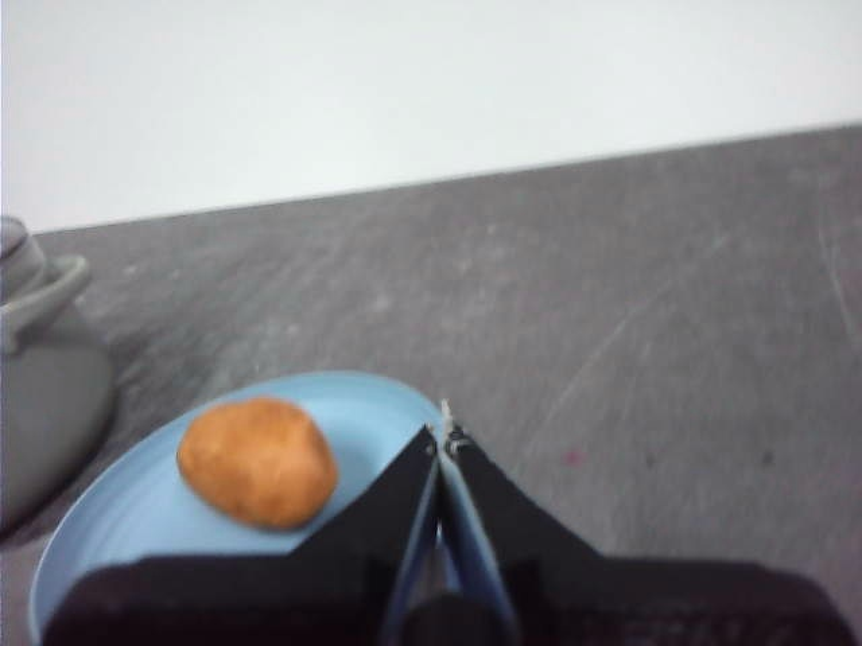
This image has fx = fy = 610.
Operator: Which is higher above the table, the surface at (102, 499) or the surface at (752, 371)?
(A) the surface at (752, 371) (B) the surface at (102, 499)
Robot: (B)
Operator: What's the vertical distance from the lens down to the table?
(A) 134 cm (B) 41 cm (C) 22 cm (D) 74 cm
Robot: (C)
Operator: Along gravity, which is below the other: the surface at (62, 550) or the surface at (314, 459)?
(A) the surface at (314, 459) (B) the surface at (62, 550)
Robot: (B)
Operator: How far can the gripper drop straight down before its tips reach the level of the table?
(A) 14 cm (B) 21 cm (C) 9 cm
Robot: (A)
